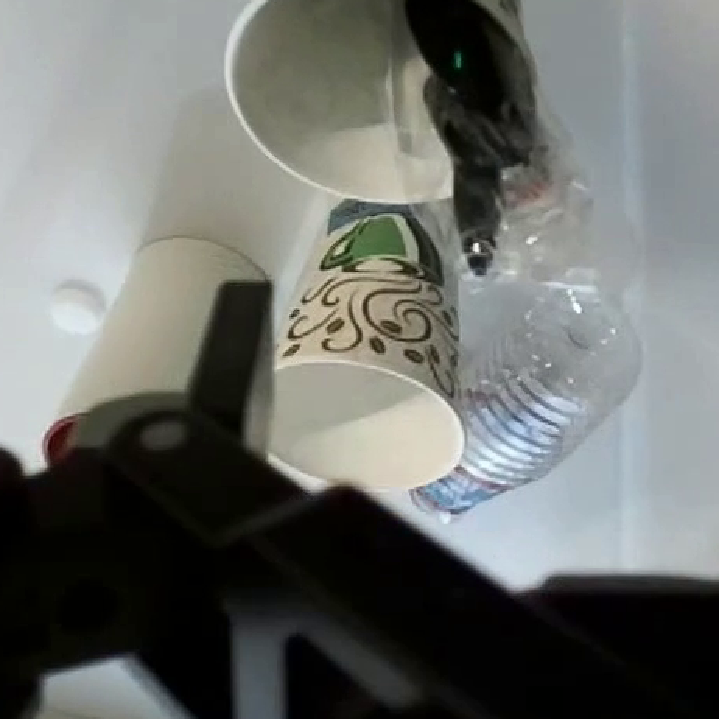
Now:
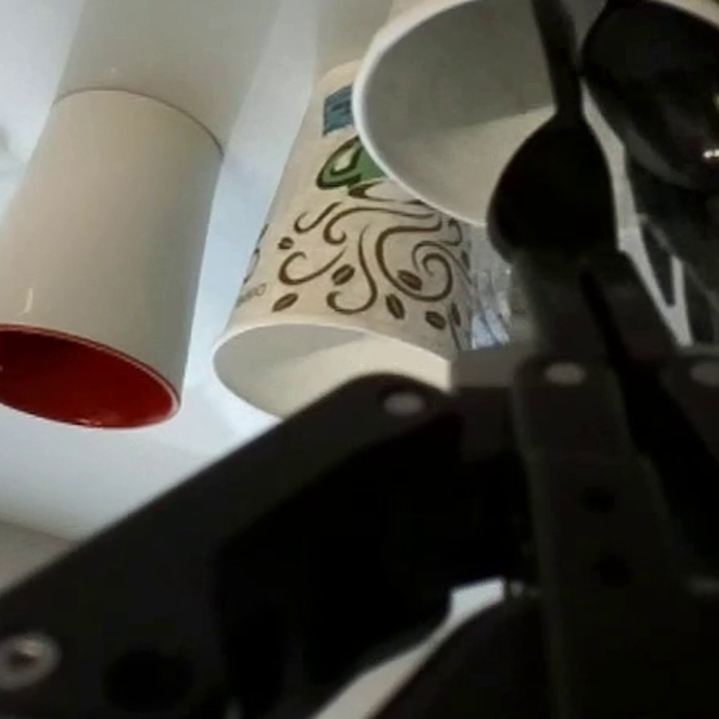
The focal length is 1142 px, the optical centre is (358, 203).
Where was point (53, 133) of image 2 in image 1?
[131, 279]
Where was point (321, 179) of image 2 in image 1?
[322, 264]
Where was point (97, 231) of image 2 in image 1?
[162, 339]
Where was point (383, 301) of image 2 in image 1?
[367, 341]
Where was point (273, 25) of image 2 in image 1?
hidden
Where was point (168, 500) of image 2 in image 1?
on the gripper
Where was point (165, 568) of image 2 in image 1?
on the gripper
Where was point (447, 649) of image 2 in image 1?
on the gripper
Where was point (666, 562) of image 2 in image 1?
on the gripper
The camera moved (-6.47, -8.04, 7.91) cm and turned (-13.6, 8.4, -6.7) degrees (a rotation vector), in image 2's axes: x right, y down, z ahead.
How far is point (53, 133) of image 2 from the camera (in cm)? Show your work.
Match in image 1: (131, 279)
Lens distortion: small
Without the rotation = (131, 279) rotated by (13.6, -8.4, 6.7) degrees = (-47, -36)
Parallax in y = -36 - 133 = -169 px
Pixels from centre = -36 - 203 = -239 px
Depth = (focal length * move down - pixels from centre * move ahead) / parallax = (1142 * (-8.04) - (-239) * 7.91) / (-169) = (-9181.68 - (-1890.49)) / (-169) = -7291.19 / (-169) = 43.1 cm
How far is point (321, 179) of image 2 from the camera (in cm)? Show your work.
Match in image 1: (322, 264)
Lens distortion: small
Without the rotation = (322, 264) rotated by (13.6, -8.4, 6.7) degrees = (159, -26)
Parallax in y = -26 - 179 = -205 px
Pixels from centre = -26 - 203 = -229 px
Depth = (focal length * move down - pixels from centre * move ahead) / parallax = (1142 * (-8.04) - (-229) * 7.91) / (-205) = (-9181.68 - (-1811.39)) / (-205) = -7370.29 / (-205) = 36.0 cm
